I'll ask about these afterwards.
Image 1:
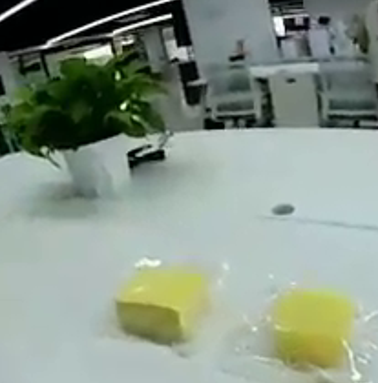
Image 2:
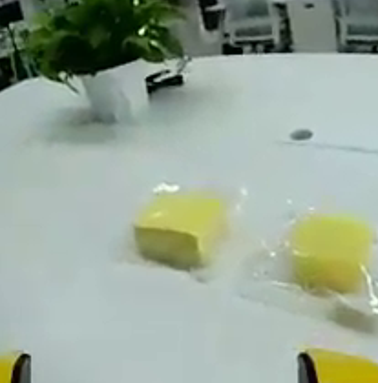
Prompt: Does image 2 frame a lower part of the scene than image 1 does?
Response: yes

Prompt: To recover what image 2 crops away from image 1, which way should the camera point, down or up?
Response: up

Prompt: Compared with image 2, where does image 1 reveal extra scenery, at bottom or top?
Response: top

